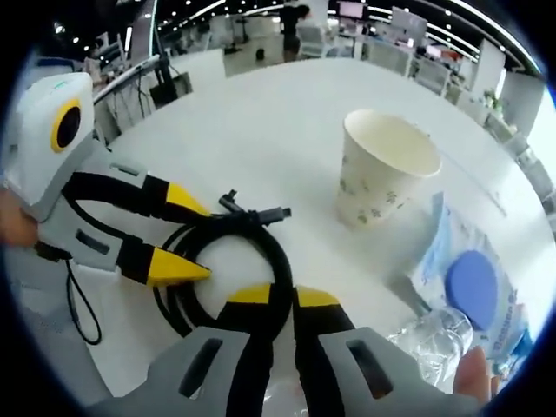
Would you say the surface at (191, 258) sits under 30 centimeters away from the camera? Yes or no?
yes
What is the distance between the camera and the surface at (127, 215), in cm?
around 16 centimeters
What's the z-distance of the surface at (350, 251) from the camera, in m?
around 0.14 meters
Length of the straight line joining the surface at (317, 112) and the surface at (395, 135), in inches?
around 7 inches
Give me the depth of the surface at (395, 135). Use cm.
around 11 centimeters
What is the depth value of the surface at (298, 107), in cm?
around 28 centimeters
